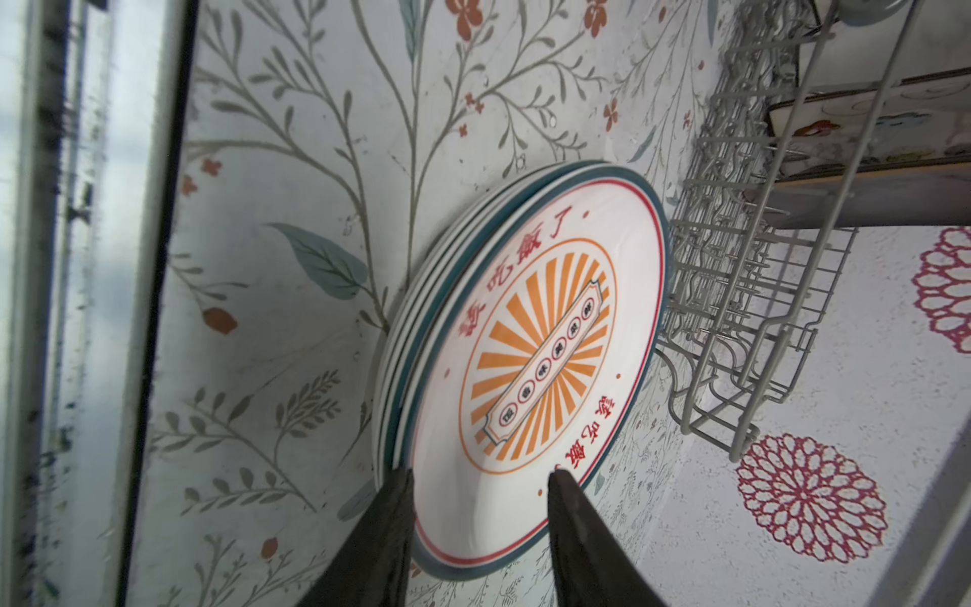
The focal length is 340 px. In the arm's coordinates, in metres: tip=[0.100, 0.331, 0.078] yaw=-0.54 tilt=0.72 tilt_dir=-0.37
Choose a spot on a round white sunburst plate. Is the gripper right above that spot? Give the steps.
Round white sunburst plate: at (527, 378)
Going straight down, the gripper lands at: (426, 436)
Offset right in the image ≈ 0.057 m
Offset up in the image ≈ -0.006 m (measured parallel to the ground, though from here the point appears above the landing spot)
Image right, in the arm's axes = (cos(yaw), sin(yaw)) = (cos(-0.54), sin(-0.54)) = (0.858, -0.514)
Image up, in the arm's axes = (-sin(yaw), cos(yaw)) = (0.514, 0.858)
Move = offset right × image right + offset up × image up = 0.057 × (0.858, -0.514) + (-0.006) × (0.514, 0.858) = (0.046, -0.034) m
New position = tip + move = (0.100, 0.331) + (0.046, -0.034) = (0.146, 0.297) m
Length of the move = √(0.046² + (-0.034)²) = 0.057 m
Lined up (within 0.02 m)? 0.057 ≥ 0.02, so no
